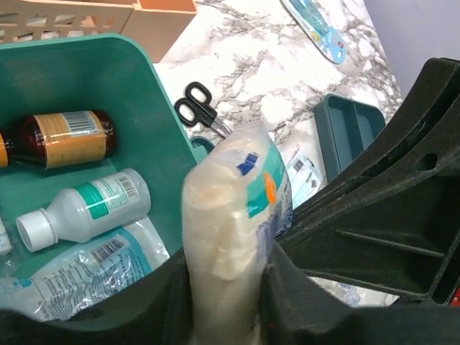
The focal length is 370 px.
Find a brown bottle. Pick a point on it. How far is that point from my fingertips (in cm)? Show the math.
Where the fingertips would meet: at (229, 245), depth ≈ 14.9 cm
Brown bottle: at (53, 140), depth ≈ 28.4 cm
Ahead = object depth − fingertip depth = 28.4 − 14.9 = 13.5 cm
Right of the fingertips ≈ -14.4 cm
Down from the fingertips ≈ -6.4 cm
Distance = √(ahead² + right² + down²) = √(13.5² + (-14.4)² + (-6.4)²) = 20.8 cm
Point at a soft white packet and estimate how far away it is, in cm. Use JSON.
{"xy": [237, 196], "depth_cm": 10.6}
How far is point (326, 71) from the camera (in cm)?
61.7
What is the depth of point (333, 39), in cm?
65.5
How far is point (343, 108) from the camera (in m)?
0.601
